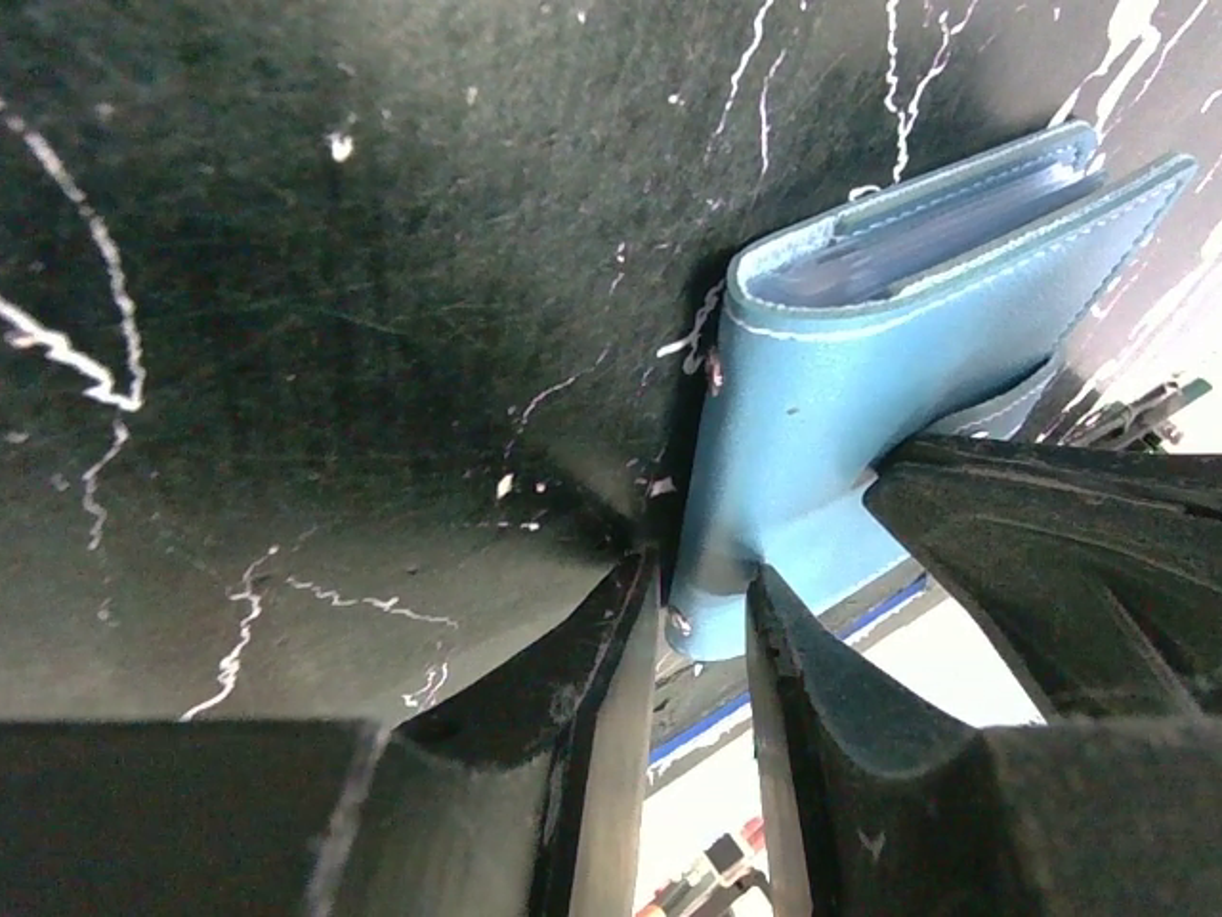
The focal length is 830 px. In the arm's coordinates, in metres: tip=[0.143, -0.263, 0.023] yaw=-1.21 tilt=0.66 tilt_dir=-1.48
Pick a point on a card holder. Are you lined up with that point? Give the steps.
Card holder: at (905, 304)
Spot straight below the gripper: (695, 565)
Error right in the image ~ 0.025 m
Error up in the image ~ 0.061 m
Image right, in the arm's axes = (cos(yaw), sin(yaw)) = (cos(-1.21), sin(-1.21)) = (0.353, -0.936)
Image up, in the arm's axes = (-sin(yaw), cos(yaw)) = (0.936, 0.353)
Move = error right * image right + error up * image up = 0.025 * (0.353, -0.936) + 0.061 * (0.936, 0.353) = (0.066, -0.002) m
New position = tip + move = (0.143, -0.263) + (0.066, -0.002) = (0.209, -0.265) m
Length of the move = sqrt(0.066**2 + (-0.002)**2) = 0.066 m
Lined up (within 0.02 m)? 0.066 >= 0.02, so no
